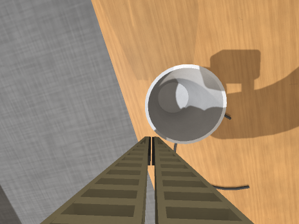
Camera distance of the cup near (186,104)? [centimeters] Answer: 20.2 cm
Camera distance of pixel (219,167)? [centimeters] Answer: 22.6 cm
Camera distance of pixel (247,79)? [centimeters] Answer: 19.4 cm
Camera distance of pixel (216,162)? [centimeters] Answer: 22.4 cm
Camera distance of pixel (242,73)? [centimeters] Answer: 19.3 cm
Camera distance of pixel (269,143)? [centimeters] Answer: 21.3 cm
